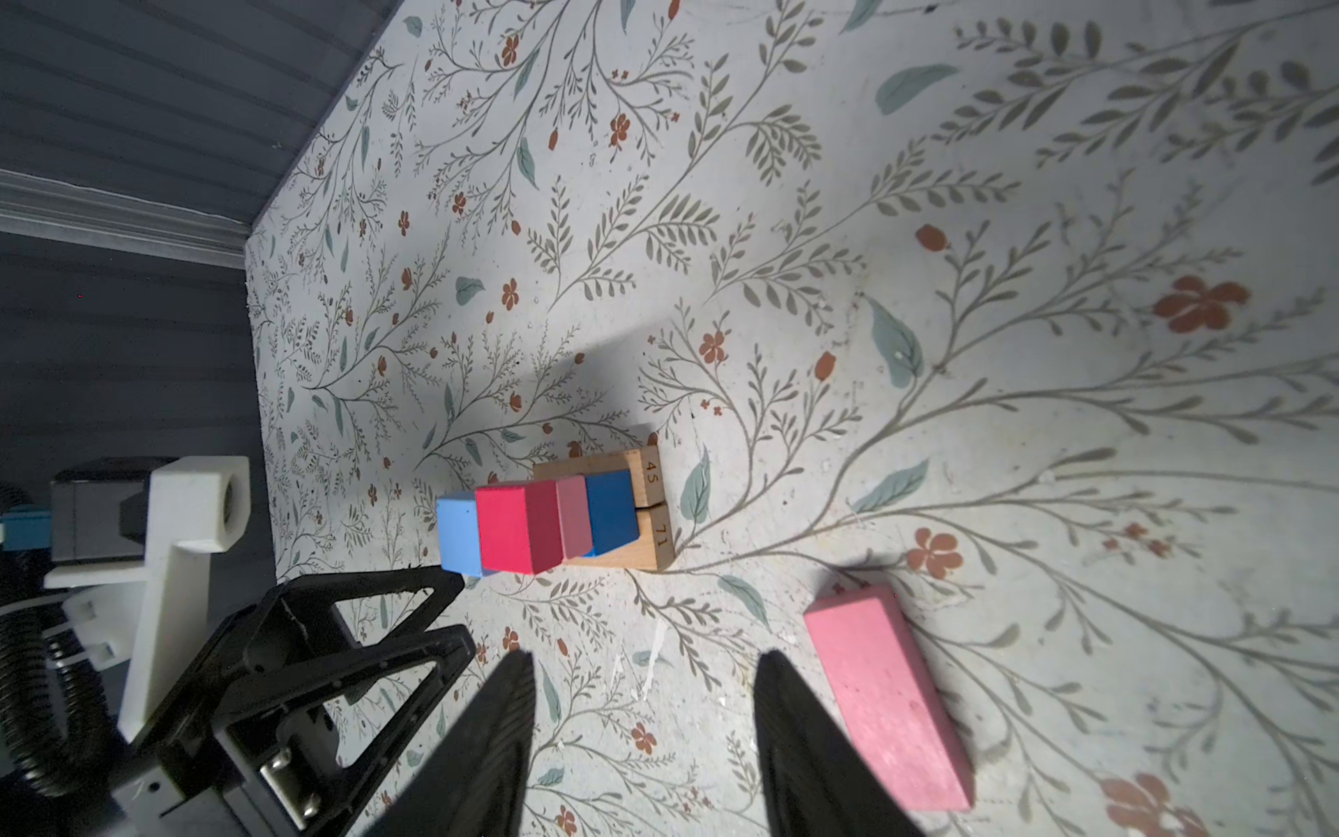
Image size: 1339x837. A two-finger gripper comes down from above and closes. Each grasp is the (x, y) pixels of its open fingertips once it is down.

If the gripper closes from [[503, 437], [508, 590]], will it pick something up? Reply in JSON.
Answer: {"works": true}

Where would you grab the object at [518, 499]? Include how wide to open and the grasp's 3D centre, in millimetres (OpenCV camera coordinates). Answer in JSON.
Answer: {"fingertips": [[533, 450], [550, 582]], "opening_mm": 54, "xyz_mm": [-46, 44, 205]}

